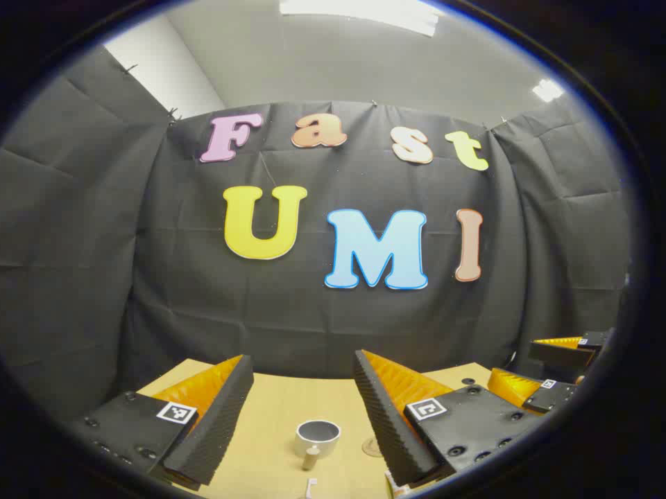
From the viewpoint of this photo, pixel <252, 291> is 63 centimetres away.
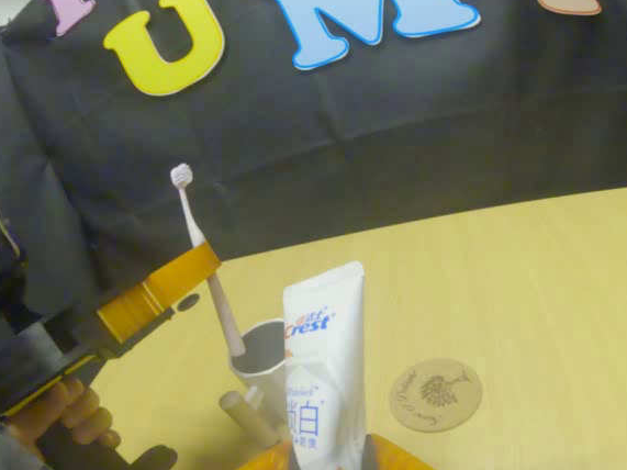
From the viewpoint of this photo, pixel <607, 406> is 20 centimetres away.
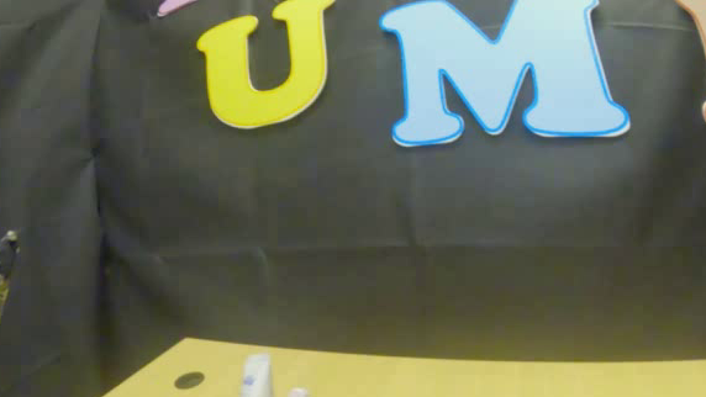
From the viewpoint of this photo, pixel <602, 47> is 53 centimetres away.
